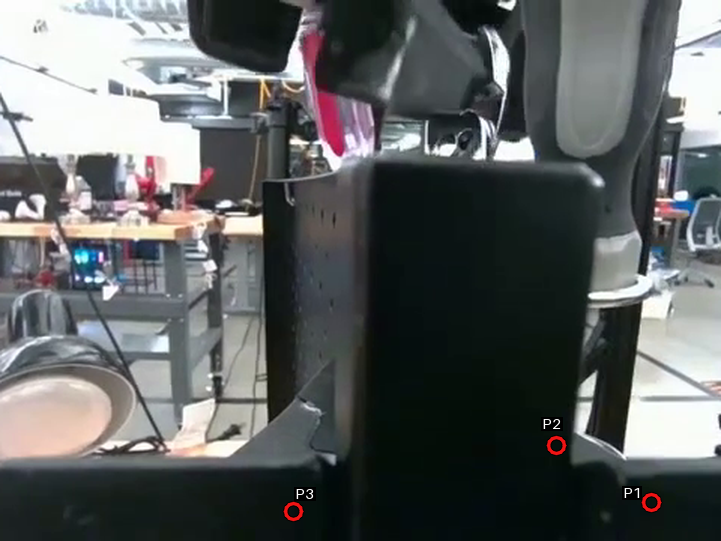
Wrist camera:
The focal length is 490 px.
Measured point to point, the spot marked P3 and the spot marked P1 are 2.7 cm apart.
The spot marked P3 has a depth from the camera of 3.5 cm.
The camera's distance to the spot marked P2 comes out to 6.1 cm.
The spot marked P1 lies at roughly 3.6 cm from the camera.
